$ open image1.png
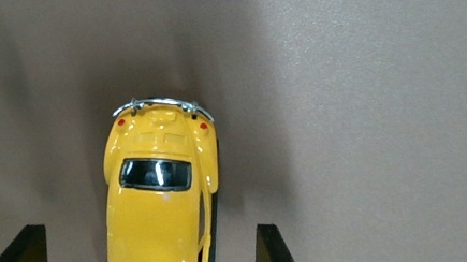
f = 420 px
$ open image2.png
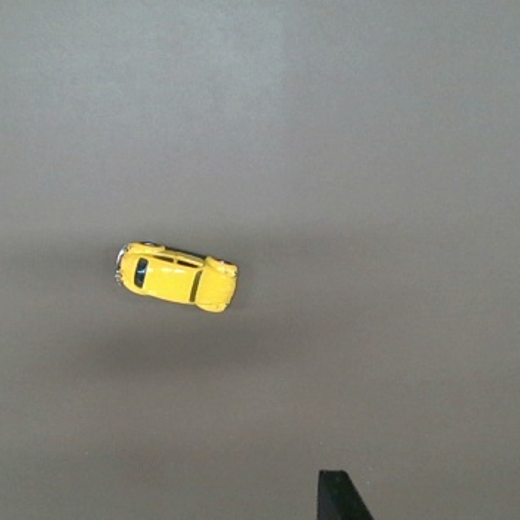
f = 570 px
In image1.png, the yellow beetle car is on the left.
